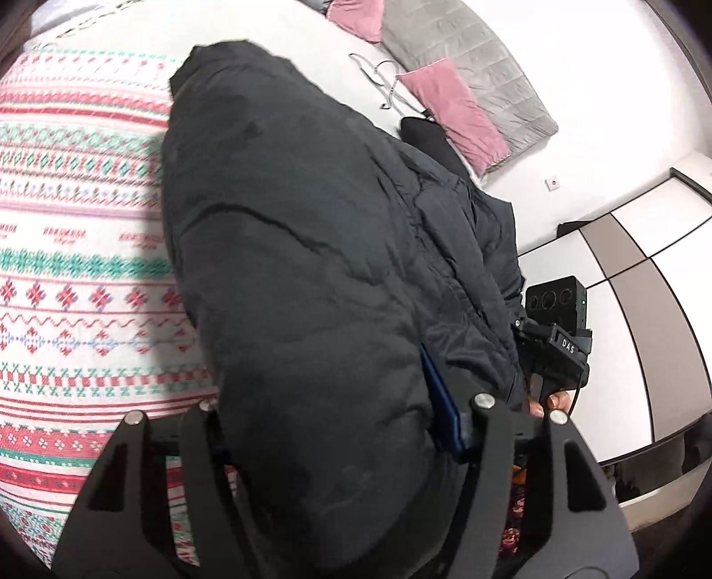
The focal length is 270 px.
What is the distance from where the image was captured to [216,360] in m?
0.076

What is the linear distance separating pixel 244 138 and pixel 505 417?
136 millimetres

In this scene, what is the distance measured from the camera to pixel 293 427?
0.221 feet

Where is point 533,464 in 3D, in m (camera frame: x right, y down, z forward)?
(0.060, 0.056, 0.061)

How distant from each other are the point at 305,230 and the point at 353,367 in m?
0.046

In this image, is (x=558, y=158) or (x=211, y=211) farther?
(x=558, y=158)

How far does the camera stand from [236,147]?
3.56 inches

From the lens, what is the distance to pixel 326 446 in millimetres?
68

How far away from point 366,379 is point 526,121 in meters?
1.818

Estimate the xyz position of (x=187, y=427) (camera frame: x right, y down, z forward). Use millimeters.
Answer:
(-48, 40, 64)

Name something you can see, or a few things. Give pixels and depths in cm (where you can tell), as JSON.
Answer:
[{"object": "wire hanger", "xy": [383, 76]}, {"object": "wardrobe", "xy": [632, 267]}, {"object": "large black puffer jacket", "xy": [303, 250], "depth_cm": 8.6}]

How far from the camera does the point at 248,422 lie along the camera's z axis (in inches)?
2.71

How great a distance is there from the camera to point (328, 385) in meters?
0.073

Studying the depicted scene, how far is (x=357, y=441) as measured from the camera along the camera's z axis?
0.233 ft

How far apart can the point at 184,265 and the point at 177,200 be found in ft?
0.097

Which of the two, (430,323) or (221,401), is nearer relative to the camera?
(221,401)

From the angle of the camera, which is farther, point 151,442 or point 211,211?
point 211,211

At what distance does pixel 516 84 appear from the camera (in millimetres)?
1028
